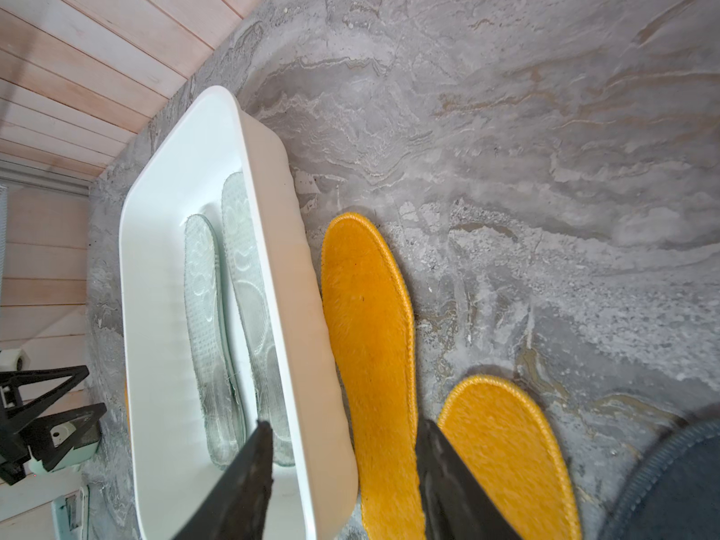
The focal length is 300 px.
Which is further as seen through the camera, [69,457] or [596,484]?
[69,457]

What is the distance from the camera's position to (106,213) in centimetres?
61.3

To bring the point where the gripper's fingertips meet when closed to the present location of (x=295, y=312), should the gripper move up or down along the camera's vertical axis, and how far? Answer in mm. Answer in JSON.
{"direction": "up", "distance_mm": 22}

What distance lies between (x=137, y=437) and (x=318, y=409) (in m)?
0.237

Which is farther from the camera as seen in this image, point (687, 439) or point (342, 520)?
point (342, 520)

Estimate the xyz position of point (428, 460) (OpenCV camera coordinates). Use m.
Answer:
(0.018, 0.048, 0.082)

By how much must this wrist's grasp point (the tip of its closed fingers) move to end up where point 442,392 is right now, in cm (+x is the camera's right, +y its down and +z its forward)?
(5.7, 2.6, 10.7)

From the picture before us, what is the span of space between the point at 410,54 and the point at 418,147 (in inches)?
2.69

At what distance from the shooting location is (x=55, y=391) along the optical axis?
0.321 m

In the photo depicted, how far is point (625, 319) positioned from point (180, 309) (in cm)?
41.6

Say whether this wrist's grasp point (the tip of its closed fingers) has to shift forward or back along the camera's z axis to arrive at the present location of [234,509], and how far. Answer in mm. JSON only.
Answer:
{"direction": "back", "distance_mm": 33}

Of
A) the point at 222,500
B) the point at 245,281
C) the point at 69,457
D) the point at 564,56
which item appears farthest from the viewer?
the point at 69,457

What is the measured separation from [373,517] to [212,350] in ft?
0.736

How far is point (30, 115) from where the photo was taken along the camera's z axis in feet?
1.699

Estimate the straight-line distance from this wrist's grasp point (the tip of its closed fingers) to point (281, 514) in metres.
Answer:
0.223

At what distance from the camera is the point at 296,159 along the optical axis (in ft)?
0.950

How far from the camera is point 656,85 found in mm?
151

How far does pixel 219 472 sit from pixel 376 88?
15.07 inches

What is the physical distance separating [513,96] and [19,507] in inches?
40.02

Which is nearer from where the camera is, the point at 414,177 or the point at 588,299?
the point at 588,299

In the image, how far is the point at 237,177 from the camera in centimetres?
30.5

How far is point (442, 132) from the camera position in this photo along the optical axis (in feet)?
0.686

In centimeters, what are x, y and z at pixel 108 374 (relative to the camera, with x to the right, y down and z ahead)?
(-47.7, 18.4, 55.2)

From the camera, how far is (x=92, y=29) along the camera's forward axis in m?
0.389

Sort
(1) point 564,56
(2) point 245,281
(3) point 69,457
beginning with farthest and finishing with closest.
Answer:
(3) point 69,457 → (2) point 245,281 → (1) point 564,56

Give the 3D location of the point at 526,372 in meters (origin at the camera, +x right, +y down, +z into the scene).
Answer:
(0.094, 0.054, 0.176)

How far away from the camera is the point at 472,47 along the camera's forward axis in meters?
0.200
